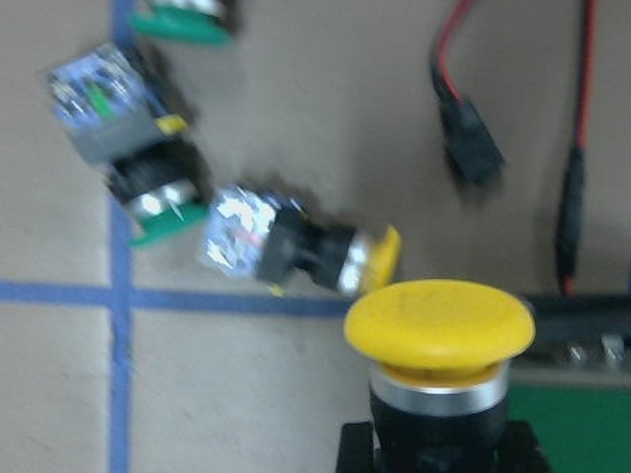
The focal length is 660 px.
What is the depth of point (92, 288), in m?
0.295
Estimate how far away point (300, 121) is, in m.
0.284
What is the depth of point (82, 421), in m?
0.308
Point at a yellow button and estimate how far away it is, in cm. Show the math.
Pixel: (418, 323)
Endpoints: (345, 325), (532, 325)
Size in pixels = 532 − 345 = 187 px
True size ≈ 3.9 cm
Depth = focal length × true size ÷ size in pixels = 660 × 3.9 ÷ 187 = 13.8 cm
